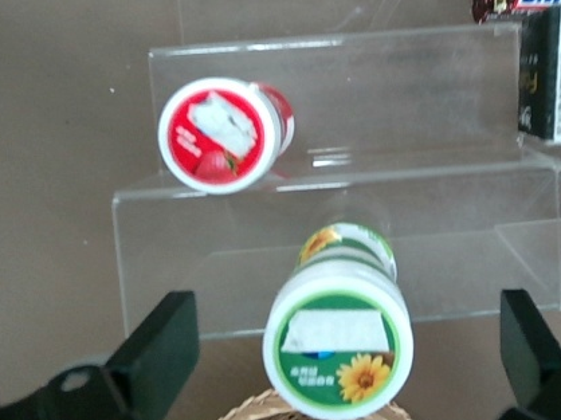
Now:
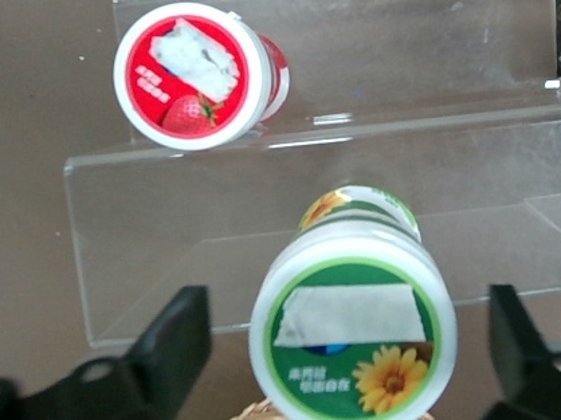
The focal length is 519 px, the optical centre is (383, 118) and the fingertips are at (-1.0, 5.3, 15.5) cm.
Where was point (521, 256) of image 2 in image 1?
[477, 283]
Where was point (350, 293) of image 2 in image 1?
[336, 316]
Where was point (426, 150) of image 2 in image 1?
[404, 195]
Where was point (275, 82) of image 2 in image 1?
[283, 132]
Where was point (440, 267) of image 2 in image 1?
[406, 294]
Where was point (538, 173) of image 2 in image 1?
[493, 218]
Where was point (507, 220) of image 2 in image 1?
[467, 254]
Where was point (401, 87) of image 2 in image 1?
[388, 135]
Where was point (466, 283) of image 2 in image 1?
[431, 302]
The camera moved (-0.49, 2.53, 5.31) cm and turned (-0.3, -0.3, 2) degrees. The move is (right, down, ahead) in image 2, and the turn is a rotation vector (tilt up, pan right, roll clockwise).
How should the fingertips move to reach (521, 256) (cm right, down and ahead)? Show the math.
Match in image 1: (477, 283)
Lens distortion: small
Corrected for the turn = (477, 283) rotated by (0.3, 0.3, -2) degrees = (485, 277)
Shift in x = 485 - 521 = -36 px
Pixels from centre = 485 - 383 = 102 px
Depth = (focal length · move right - pixels from centre · move ahead) / shift = (519 · (-0.49) - 102 · 5.31) / (-36) = (-254.31 - 541.62) / (-36) = -795.93 / (-36) = 22.1 cm
Right of the camera = (x - centre x) · depth / focal length = (521 - 383) · 22.1 / 519 = 5.9 cm
Down from the camera = (y - centre y) · depth / focal length = (256 - 118) · 22.1 / 519 = 5.9 cm
From the fingertips = (right, down, depth) - fingertips = (5.9, 5.9, 22.1) - (-1.0, 5.3, 15.5) = (6.9, 0.6, 6.6) cm
Would closing now pinch that exact spot? no
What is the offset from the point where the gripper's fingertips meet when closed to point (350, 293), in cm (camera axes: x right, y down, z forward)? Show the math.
Match in image 1: (336, 316)
Lens distortion: small
Corrected for the turn = (336, 316) rotated by (0.3, 0.3, -2) degrees = (346, 314)
Shift in y = 314 - 293 = 21 px
Pixels from centre = 314 - 118 = 196 px
Depth = (focal length · move down - pixels from centre · move ahead) / shift = (519 · 2.53 - 196 · 5.31) / 21 = (1313.07 - 1040.76) / 21 = 272.31 / 21 = 13.0 cm
Right of the camera = (x - centre x) · depth / focal length = (350 - 383) · 13.0 / 519 = -0.8 cm
Down from the camera = (y - centre y) · depth / focal length = (293 - 118) · 13.0 / 519 = 4.4 cm
From the fingertips = (right, down, depth) - fingertips = (-0.8, 4.4, 13.0) - (-1.0, 5.3, 15.5) = (0.2, -0.9, -2.5) cm
Would closing now pinch that exact spot? maybe
